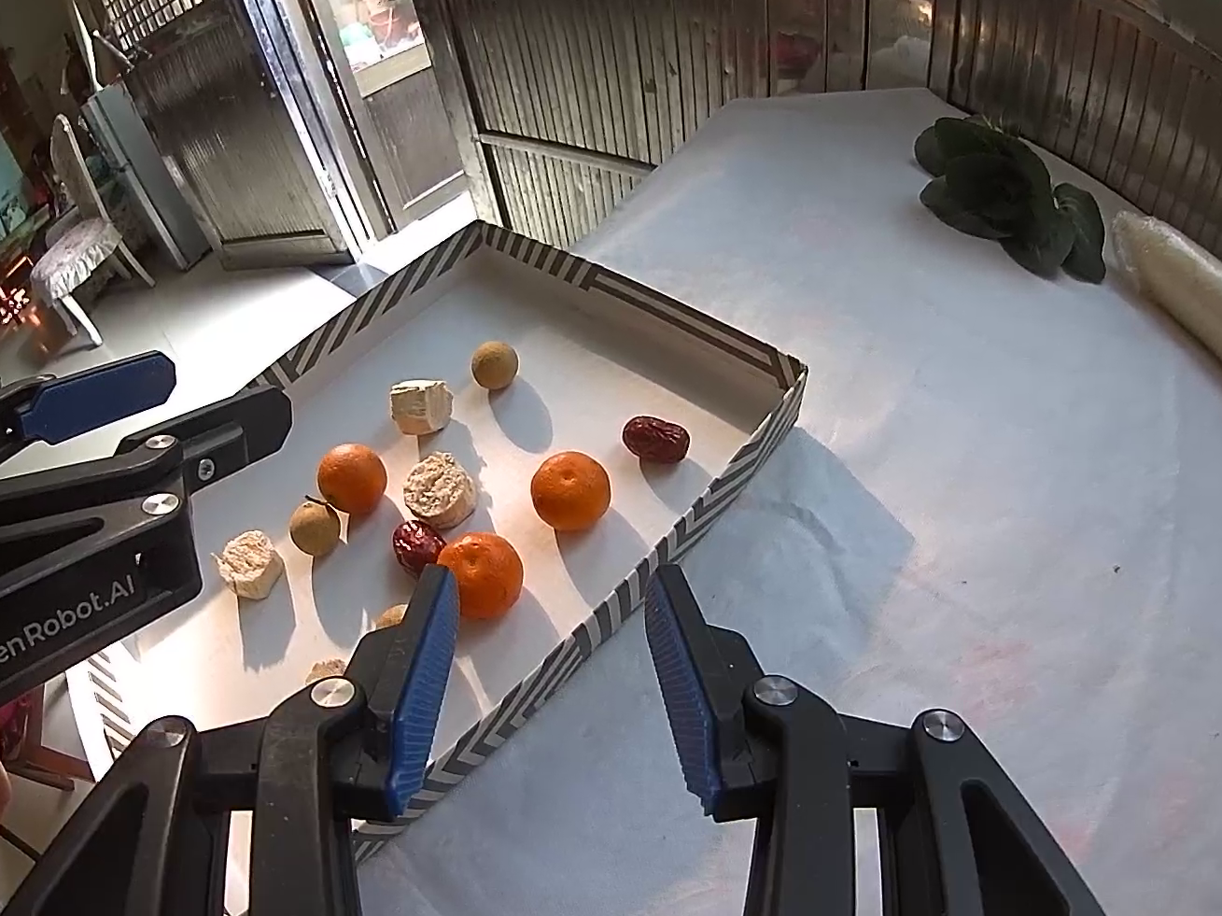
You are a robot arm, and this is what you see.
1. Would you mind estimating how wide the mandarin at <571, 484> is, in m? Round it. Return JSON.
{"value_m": 0.03}
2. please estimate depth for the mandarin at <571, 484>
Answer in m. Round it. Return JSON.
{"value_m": 0.22}
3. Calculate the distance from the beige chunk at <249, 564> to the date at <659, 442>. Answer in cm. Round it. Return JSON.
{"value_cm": 19}
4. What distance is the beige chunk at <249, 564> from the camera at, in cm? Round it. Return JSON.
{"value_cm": 24}
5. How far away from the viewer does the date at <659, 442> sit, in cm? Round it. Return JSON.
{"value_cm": 24}
